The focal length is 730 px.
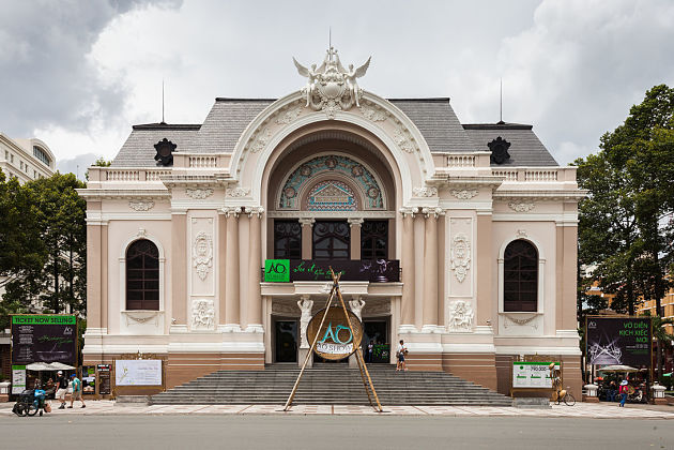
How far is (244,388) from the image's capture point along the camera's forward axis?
115ft

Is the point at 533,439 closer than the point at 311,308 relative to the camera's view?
Yes

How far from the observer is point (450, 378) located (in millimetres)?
36344

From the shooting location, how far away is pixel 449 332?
128ft

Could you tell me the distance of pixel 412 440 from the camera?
19.8 meters

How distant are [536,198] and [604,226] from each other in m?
12.9

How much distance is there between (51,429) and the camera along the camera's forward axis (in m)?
23.3

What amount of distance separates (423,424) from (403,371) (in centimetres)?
1239

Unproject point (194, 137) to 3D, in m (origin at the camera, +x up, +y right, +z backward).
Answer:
(5.22, -8.55, -43.91)

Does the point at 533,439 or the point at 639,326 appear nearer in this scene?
the point at 533,439

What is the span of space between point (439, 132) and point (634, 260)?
17041mm

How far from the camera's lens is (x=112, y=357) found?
40.6 m

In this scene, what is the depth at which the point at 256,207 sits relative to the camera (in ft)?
129

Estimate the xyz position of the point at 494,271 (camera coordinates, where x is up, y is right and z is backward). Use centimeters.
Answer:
(-259, 880, -4088)

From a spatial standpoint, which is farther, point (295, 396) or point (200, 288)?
point (200, 288)

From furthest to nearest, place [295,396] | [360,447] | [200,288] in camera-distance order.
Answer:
[200,288], [295,396], [360,447]

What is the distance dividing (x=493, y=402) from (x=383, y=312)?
9.32m

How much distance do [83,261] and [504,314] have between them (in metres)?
31.4

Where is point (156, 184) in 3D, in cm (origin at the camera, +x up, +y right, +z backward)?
(227, -1022, -4156)

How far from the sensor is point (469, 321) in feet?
128

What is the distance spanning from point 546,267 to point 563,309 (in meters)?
2.47

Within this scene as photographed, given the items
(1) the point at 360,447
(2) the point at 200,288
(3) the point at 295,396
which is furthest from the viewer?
(2) the point at 200,288

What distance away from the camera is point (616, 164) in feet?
166
